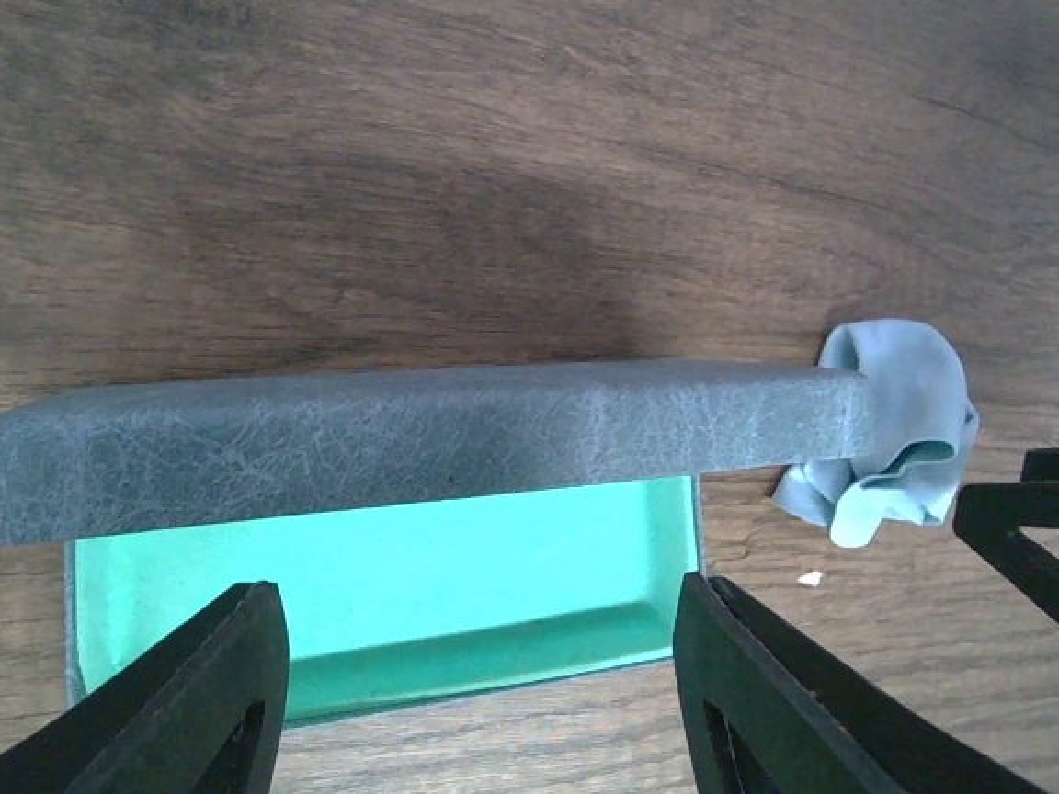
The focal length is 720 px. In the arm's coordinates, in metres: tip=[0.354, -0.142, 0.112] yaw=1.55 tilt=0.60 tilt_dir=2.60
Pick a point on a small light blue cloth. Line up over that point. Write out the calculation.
Small light blue cloth: at (925, 416)
Going straight down, the gripper lands at: (361, 518)
Gap right in the image ≈ 0.174 m
Gap up in the image ≈ 0.026 m
Image right, in the arm's axes = (cos(yaw), sin(yaw)) = (cos(1.55), sin(1.55)) = (0.021, 1.000)
Image up, in the arm's axes = (-sin(yaw), cos(yaw)) = (-1.000, 0.021)
Move = gap right * image right + gap up * image up = 0.174 * (0.021, 1.000) + 0.026 * (-1.000, 0.021) = (-0.022, 0.175) m
Goal = tip + move = (0.354, -0.142) + (-0.022, 0.175) = (0.332, 0.033) m
Length of the move = sqrt((-0.022)^2 + 0.175^2) = 0.176 m
Lined up already (within 0.02 m)? 0.176 >= 0.02, so no
